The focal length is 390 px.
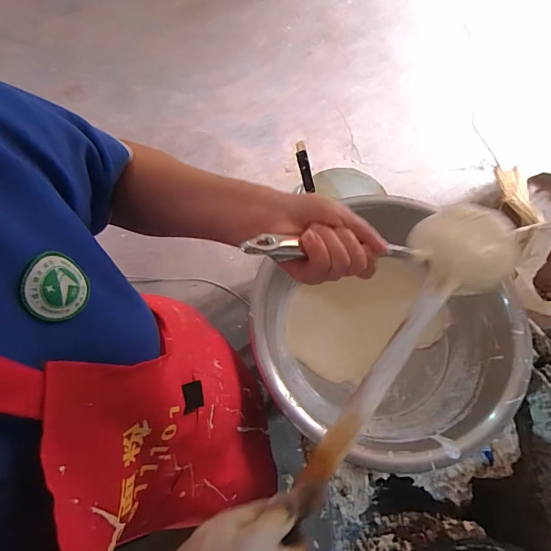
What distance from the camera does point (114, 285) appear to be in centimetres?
30.2

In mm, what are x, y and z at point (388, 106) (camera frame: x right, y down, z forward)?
(548, -820, 1872)

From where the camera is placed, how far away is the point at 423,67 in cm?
197.6

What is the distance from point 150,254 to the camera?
5.190 feet

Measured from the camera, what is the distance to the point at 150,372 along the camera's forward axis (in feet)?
1.080

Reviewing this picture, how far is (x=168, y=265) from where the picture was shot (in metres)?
1.571

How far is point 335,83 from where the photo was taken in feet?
6.299

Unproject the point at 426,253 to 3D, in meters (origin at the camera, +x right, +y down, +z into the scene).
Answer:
(0.166, -0.024, 0.424)

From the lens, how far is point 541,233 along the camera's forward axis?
899 mm

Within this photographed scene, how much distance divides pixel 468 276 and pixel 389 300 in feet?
1.413

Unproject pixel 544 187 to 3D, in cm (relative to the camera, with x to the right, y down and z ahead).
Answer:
(118.2, -38.9, 169.8)

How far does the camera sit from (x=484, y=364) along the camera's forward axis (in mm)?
767

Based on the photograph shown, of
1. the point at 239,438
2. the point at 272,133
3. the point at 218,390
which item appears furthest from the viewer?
the point at 272,133

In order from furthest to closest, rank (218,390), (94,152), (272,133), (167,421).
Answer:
1. (272,133)
2. (218,390)
3. (167,421)
4. (94,152)

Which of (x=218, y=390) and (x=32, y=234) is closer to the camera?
(x=32, y=234)

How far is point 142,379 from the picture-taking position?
12.70 inches

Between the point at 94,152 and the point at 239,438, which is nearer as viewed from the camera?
the point at 94,152

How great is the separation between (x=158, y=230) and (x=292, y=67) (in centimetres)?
186.0

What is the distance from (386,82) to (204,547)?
82.49 inches

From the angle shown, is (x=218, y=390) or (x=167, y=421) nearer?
(x=167, y=421)

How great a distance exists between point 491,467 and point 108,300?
32.44 inches

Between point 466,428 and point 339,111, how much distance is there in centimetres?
156.0

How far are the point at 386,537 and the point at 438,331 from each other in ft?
1.391
